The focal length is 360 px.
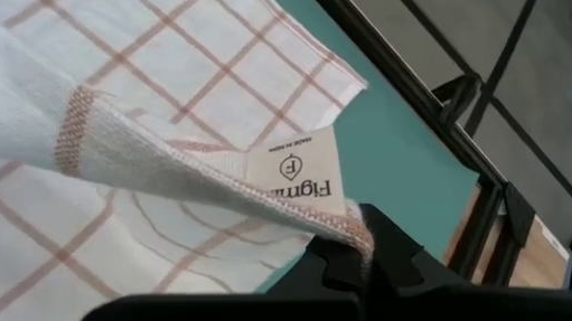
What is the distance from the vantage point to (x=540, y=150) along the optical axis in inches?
84.23

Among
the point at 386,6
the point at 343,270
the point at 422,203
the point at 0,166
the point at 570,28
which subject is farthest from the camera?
the point at 570,28

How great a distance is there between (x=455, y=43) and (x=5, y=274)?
224.4 centimetres

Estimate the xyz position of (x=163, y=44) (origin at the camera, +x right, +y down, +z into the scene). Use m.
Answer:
(-0.105, -0.101, 0.324)

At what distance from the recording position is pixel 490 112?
201.0 centimetres

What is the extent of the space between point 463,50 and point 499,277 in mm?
1960

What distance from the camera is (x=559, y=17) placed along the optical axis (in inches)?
103.97

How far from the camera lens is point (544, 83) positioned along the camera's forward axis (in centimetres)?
234.9

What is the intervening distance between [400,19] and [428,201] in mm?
1708

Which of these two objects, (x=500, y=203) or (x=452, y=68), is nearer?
(x=500, y=203)

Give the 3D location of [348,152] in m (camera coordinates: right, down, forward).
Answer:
(0.067, -0.008, 0.380)

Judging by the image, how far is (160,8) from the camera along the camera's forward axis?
0.330 metres

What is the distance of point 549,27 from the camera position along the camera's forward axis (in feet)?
8.328

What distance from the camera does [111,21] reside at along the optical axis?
0.313 m

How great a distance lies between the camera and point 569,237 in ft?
6.815

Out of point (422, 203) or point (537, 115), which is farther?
point (537, 115)

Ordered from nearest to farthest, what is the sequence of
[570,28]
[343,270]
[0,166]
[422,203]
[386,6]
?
[343,270] → [0,166] → [422,203] → [386,6] → [570,28]

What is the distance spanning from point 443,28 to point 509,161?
853 millimetres

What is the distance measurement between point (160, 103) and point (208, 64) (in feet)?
0.194

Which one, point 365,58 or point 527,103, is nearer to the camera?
point 365,58

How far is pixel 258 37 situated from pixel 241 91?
0.206 ft

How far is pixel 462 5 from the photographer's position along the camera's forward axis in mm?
2137

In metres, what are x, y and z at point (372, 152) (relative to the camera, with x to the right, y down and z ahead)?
(0.095, -0.009, 0.392)
